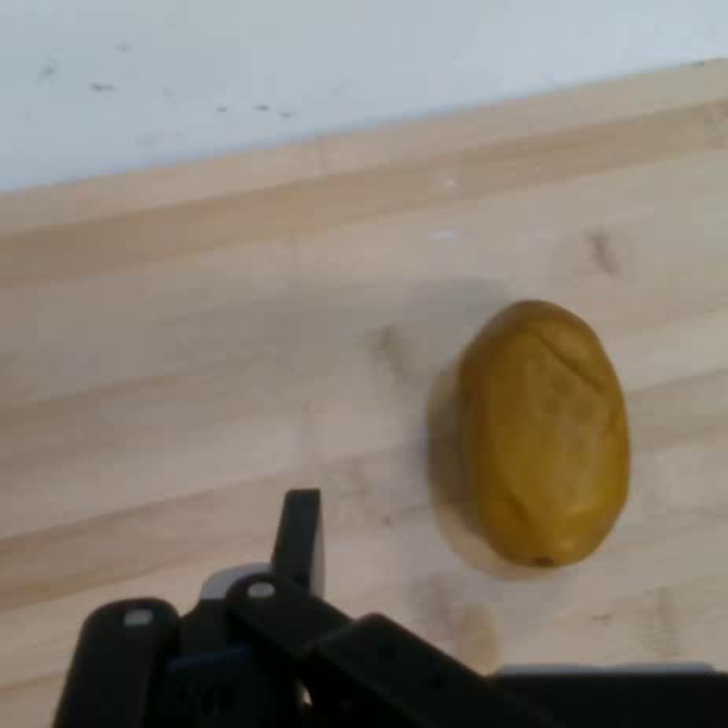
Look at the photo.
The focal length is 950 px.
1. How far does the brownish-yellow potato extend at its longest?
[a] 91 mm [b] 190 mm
[a]
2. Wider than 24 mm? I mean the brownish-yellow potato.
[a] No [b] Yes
[b]
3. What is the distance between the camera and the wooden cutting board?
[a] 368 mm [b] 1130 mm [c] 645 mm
[a]
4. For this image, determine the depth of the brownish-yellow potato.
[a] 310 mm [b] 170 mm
[a]
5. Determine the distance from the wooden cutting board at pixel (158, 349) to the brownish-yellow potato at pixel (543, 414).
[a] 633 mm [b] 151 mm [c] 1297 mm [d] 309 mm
[b]
